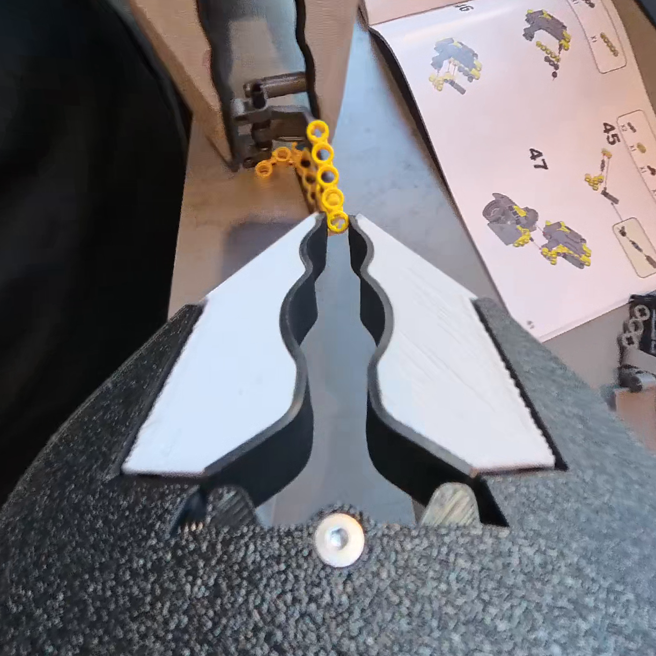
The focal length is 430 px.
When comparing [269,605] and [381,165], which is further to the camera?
[381,165]

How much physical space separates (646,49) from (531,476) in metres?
0.28

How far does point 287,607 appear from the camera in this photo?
2.02 inches

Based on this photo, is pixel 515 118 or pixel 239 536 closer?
pixel 239 536

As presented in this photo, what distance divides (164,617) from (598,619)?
0.04 meters

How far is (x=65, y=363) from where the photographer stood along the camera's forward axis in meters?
0.20

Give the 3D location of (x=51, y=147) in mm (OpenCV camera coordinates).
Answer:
(-114, -76, 173)

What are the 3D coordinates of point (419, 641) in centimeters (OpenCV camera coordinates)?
(0.9, 3.1, 4.9)

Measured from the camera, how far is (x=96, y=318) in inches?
8.12

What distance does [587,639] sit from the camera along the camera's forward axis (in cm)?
4.8

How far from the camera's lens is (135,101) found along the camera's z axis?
21.5 cm

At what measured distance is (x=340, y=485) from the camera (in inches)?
7.39

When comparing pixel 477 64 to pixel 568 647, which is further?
pixel 477 64

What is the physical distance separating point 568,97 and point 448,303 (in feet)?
0.61

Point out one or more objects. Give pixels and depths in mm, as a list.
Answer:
- grey table (385,150): 203 mm
- yellow five-hole beam (325,175): 147 mm

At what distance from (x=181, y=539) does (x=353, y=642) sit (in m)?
0.02

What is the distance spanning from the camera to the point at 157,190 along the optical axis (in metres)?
0.22

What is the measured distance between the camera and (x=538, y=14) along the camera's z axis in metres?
0.20
